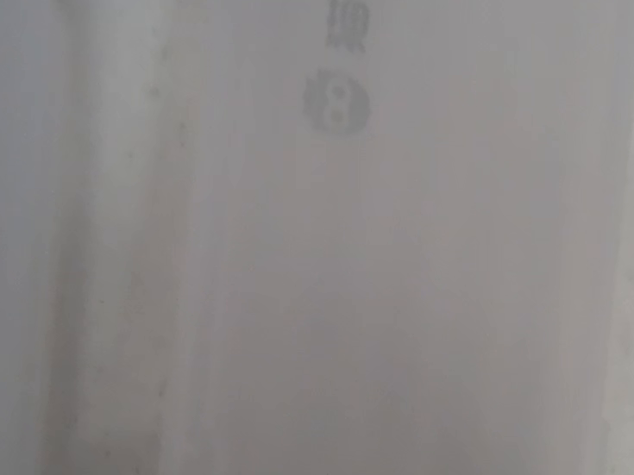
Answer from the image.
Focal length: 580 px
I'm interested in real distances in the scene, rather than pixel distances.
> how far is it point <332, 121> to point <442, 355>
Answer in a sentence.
Measured point to point, point <332, 121> and point <442, 355> are 47 millimeters apart.
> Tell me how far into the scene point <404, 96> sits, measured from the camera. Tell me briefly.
The camera is separated from point <404, 96> by 118 millimeters.
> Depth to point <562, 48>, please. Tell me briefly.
The camera is separated from point <562, 48> by 128 millimeters.
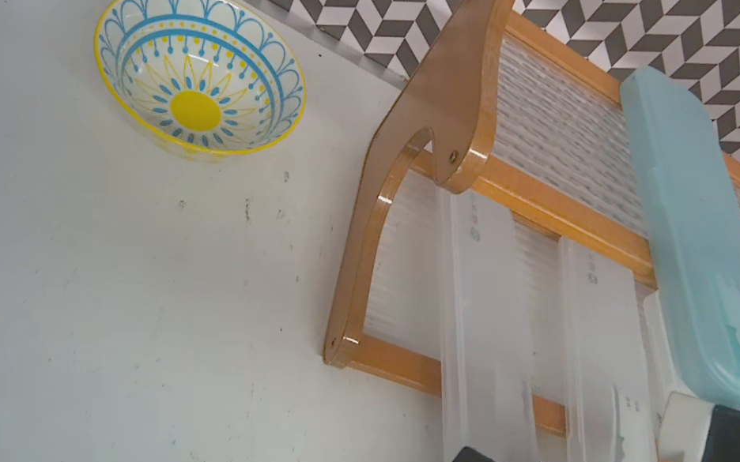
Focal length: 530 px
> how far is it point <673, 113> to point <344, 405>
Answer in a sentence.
Measured point to point, point <673, 113> and point <344, 405> are 285 millimeters apart.
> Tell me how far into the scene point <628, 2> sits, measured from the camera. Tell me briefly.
The camera is separated from point <628, 2> by 433 millimeters.
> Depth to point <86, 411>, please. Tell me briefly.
The camera is separated from point <86, 411> by 286 millimeters.
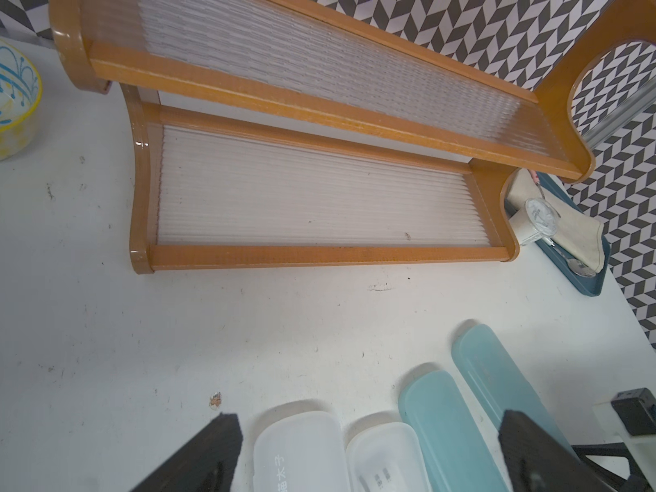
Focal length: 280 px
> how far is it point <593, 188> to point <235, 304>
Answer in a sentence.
Measured point to point, point <593, 188> and point <235, 304> are 883 millimeters apart.
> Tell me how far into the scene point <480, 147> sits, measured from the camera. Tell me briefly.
The camera is separated from point <480, 147> by 263 millimeters.
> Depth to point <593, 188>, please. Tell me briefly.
The camera is separated from point <593, 188> by 655 millimeters.
